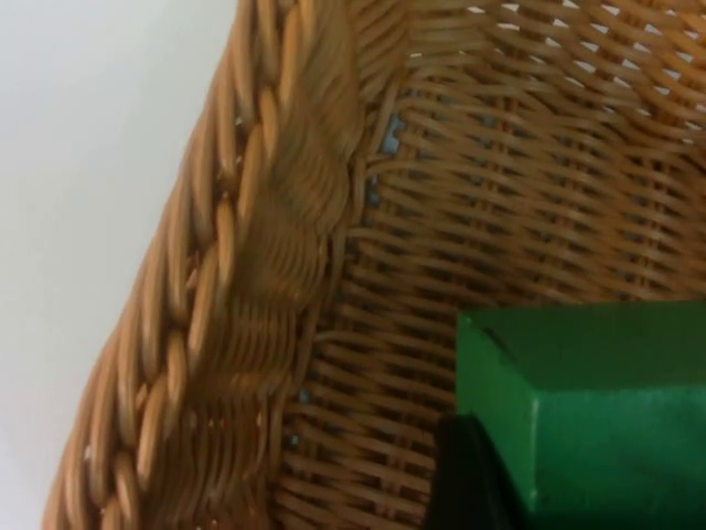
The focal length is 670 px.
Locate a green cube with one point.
596,409
